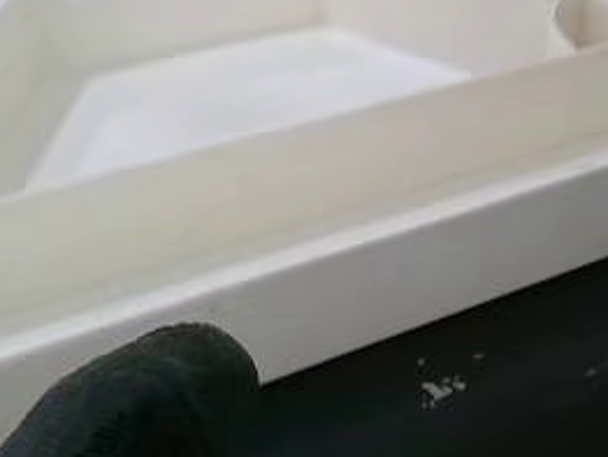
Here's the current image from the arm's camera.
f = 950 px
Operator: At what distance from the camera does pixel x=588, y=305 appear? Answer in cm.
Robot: 23.5 centimetres.
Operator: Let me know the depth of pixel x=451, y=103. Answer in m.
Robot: 0.263 metres.
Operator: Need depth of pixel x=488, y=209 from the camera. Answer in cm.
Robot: 22.0 centimetres.
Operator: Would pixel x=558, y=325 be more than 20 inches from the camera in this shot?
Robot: No.
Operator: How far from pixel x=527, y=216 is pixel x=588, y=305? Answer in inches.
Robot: 1.2 inches.
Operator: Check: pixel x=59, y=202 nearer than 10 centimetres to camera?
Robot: No.
